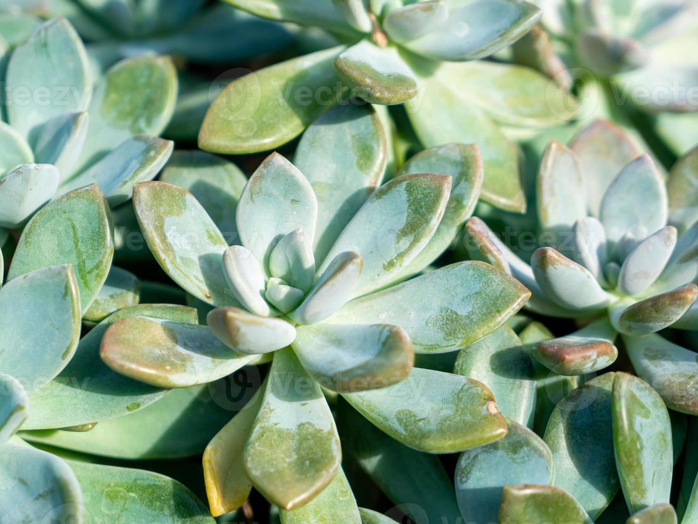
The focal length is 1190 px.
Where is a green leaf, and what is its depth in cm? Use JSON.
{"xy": [440, 306], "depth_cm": 29.6}
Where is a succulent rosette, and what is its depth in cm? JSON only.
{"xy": [28, 120], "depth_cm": 34.1}
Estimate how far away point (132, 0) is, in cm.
41.4
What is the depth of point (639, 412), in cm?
28.5
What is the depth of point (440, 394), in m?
0.285
